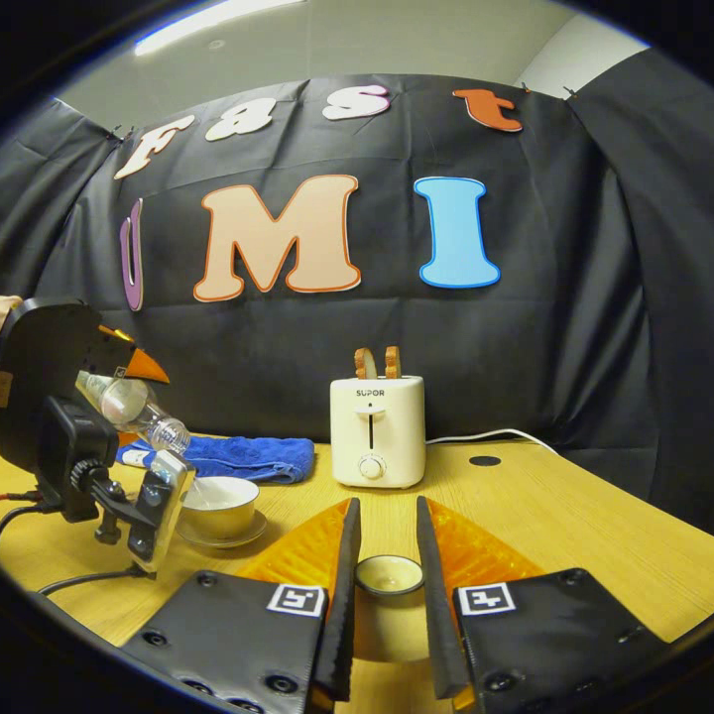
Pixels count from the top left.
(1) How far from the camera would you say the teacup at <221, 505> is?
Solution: 22.3 cm
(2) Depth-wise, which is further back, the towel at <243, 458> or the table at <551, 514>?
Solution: The towel
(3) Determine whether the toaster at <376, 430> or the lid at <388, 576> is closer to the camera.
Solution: The lid
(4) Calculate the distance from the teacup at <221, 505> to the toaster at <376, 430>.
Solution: 23.1 cm
